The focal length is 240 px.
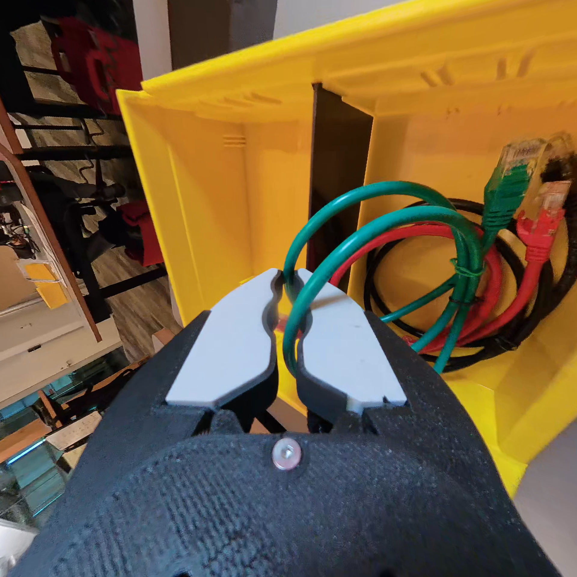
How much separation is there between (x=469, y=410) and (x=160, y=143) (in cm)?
31.0

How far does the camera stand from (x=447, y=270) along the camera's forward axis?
177 millimetres

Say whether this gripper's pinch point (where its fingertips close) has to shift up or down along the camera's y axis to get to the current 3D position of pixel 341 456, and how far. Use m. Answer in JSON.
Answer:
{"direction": "down", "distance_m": 0.043}

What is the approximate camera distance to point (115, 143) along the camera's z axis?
1.791 meters

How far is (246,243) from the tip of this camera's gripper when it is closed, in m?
0.159

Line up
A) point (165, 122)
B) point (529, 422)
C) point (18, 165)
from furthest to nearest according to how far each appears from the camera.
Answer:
point (18, 165)
point (165, 122)
point (529, 422)

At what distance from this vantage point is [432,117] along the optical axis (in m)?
0.146

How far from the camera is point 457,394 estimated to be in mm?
193

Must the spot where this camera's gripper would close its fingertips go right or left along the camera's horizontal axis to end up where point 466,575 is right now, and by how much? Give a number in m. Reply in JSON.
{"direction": "right", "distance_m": 0.027}

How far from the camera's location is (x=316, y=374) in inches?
2.78

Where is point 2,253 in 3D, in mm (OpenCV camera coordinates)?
(-1501, -184, 1269)

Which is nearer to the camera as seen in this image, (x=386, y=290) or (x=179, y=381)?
(x=179, y=381)

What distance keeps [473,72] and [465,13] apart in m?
0.041

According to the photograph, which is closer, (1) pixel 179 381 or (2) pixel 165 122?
(1) pixel 179 381

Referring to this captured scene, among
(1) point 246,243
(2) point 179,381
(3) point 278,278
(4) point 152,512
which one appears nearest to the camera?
(4) point 152,512

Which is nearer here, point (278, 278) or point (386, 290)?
point (278, 278)

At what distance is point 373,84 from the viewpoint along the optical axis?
108mm

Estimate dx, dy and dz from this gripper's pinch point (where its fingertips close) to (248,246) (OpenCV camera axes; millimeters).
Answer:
(-48, -41, 149)

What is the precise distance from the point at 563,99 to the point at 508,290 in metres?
0.102

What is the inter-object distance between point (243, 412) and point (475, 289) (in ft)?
0.481

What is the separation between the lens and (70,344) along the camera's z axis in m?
4.270

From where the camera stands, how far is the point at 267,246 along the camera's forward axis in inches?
11.03

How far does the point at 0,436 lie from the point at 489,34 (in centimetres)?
633.7

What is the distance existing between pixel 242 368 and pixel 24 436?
469.7cm

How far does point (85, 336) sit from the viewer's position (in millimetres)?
4388

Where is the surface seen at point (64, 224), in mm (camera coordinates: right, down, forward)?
(-1143, -329, 1235)

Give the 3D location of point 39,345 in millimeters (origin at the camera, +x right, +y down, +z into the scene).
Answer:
(-3870, 882, 3767)
